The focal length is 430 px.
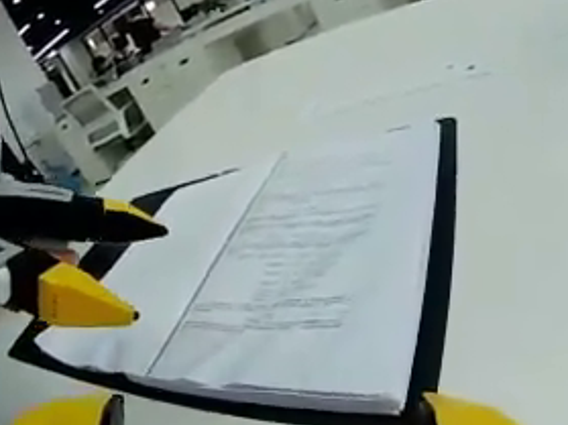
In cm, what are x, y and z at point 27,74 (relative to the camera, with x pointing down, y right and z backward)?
(-154.4, -280.1, -395.7)

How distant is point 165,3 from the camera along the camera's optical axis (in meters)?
5.280

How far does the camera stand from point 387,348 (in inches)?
8.52

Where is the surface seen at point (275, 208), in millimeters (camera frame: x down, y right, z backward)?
(-4, -7, -400)

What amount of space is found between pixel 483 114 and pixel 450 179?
0.373ft

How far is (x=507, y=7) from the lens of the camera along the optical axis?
64.7cm

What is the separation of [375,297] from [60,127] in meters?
3.760

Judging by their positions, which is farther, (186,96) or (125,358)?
(186,96)

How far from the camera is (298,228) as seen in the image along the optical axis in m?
0.357

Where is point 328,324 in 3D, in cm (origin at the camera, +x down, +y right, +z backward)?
(6.7, 2.7, -25.2)

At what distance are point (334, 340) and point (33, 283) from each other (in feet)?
0.539

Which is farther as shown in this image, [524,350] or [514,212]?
[514,212]

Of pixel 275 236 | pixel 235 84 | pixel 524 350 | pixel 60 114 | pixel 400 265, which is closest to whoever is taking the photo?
pixel 524 350

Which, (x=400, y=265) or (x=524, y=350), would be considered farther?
(x=400, y=265)

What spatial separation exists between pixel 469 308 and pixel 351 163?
0.698 feet

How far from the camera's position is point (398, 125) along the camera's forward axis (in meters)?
0.450

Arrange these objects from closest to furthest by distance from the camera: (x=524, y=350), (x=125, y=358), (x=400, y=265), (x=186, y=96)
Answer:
(x=524, y=350), (x=400, y=265), (x=125, y=358), (x=186, y=96)

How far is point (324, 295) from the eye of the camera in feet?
0.901

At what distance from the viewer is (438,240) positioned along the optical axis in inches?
11.00

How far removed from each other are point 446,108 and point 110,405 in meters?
0.434

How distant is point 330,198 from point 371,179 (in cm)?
3.9

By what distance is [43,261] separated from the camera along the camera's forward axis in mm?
186

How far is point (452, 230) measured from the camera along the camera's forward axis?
0.924 ft
